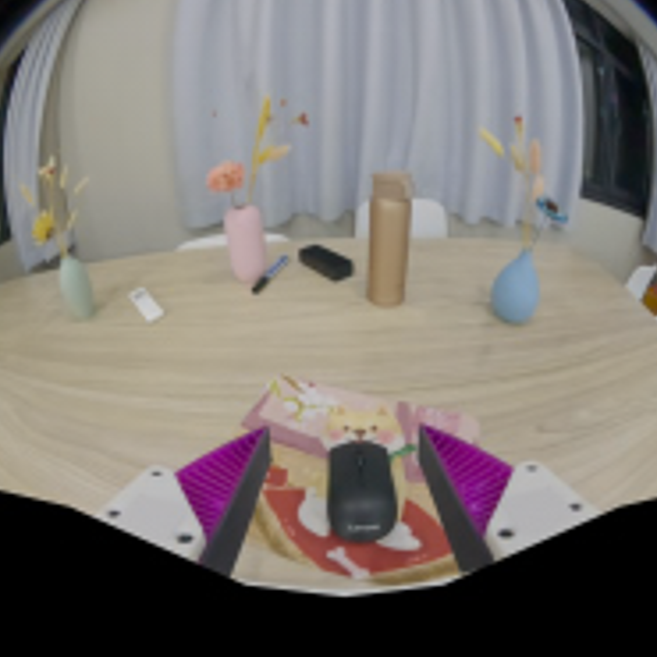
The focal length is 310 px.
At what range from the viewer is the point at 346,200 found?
105.2cm

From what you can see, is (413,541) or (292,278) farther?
(292,278)

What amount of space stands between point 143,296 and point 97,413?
29.1cm

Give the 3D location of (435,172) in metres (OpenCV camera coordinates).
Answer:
(0.391, -0.579, 1.003)

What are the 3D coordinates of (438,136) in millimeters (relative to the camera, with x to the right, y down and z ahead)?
(392, -693, 918)

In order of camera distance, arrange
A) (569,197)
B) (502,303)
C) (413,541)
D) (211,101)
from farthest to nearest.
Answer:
(569,197) > (211,101) > (502,303) > (413,541)

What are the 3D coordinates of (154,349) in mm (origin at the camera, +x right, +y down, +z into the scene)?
(-271, 35, 430)

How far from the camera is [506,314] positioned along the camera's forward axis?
0.44m

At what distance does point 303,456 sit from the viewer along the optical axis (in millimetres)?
294

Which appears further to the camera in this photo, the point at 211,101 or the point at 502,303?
the point at 211,101

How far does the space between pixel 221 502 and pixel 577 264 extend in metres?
0.99

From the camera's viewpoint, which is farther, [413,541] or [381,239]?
[381,239]

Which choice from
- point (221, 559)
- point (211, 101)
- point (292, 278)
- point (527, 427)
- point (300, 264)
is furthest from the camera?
point (211, 101)

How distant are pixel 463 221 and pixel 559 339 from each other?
90.8 centimetres

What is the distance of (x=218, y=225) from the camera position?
1127mm

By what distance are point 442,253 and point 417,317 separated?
0.29 m

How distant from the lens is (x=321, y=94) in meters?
0.78

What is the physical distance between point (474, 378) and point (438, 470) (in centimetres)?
29.6

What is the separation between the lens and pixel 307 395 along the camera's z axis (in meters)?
0.36

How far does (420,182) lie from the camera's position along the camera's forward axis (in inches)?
40.62

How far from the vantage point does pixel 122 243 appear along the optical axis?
3.644 ft

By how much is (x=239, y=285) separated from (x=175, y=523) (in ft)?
1.77

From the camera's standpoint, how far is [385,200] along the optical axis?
41.1 cm
